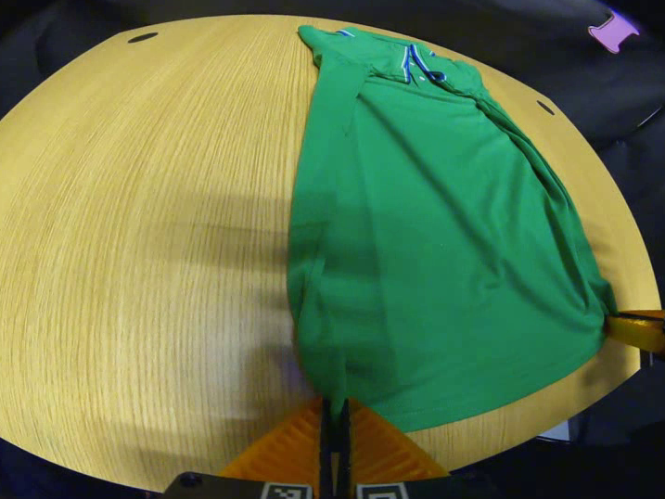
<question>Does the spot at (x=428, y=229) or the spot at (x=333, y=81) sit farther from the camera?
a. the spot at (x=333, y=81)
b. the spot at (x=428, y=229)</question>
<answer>a. the spot at (x=333, y=81)</answer>
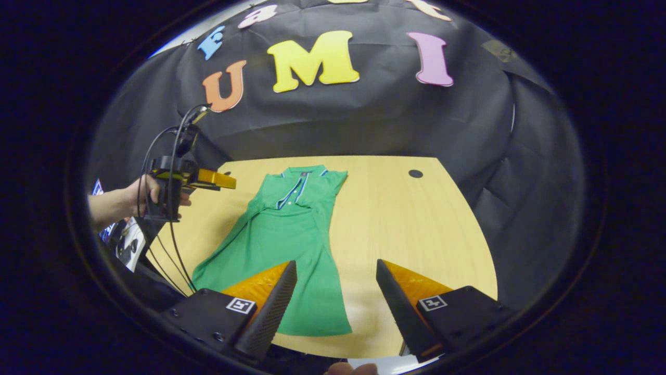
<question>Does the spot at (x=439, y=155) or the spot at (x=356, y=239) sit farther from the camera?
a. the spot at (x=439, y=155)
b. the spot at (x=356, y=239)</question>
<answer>a. the spot at (x=439, y=155)</answer>
